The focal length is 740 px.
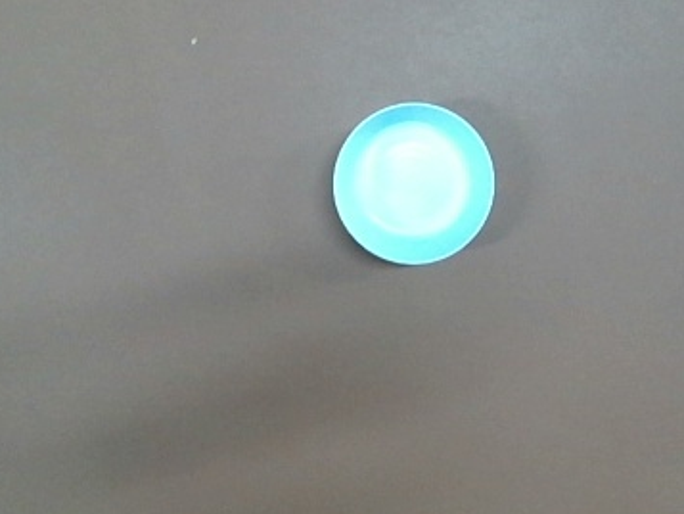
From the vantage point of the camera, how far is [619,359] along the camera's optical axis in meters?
0.610

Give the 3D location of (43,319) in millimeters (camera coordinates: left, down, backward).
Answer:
(250, 53, -638)

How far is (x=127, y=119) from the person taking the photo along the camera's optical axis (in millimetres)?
605

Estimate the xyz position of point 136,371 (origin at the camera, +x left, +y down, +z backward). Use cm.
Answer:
(17.3, 9.7, -64.0)

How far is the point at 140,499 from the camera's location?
0.659 metres

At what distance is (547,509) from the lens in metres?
0.635

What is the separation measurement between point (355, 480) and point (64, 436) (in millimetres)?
256

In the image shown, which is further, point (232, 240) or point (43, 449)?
point (43, 449)

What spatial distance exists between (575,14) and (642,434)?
353mm

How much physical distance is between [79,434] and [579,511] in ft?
1.451

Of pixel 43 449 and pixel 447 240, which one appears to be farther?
pixel 43 449

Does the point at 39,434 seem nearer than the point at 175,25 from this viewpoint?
No

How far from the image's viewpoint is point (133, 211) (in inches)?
24.30

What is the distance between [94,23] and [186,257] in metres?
0.196

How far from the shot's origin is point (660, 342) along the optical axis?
605mm

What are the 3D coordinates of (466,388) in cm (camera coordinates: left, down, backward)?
(-10.6, 11.2, -62.3)

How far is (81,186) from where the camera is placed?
0.617 meters

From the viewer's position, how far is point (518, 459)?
2.066ft

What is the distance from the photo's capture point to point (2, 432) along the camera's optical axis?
658 mm

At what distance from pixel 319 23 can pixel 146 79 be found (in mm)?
143

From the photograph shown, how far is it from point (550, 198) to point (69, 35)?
0.402 metres
